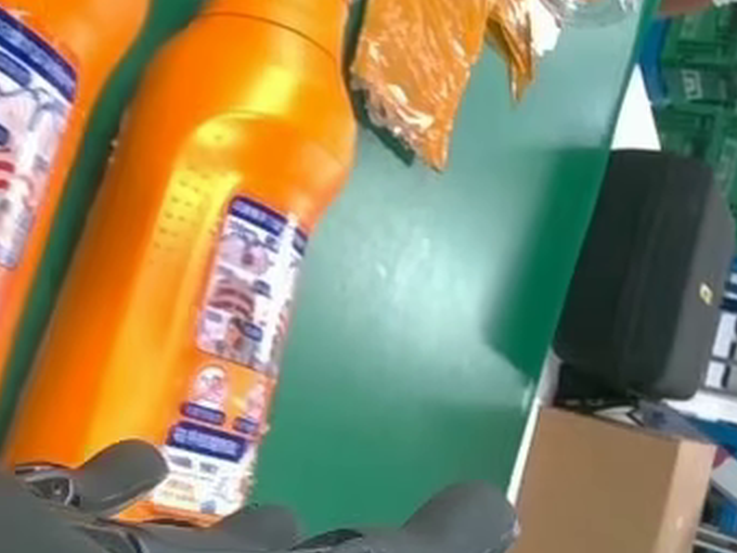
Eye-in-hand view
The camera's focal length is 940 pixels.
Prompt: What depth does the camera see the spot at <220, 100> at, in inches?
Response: 11.6

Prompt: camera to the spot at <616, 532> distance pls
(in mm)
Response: 821

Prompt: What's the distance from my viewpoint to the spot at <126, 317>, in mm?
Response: 277

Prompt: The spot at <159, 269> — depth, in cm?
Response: 28.0

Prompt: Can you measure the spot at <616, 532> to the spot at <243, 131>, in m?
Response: 0.640

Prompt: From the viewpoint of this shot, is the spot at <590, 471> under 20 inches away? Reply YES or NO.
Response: NO.

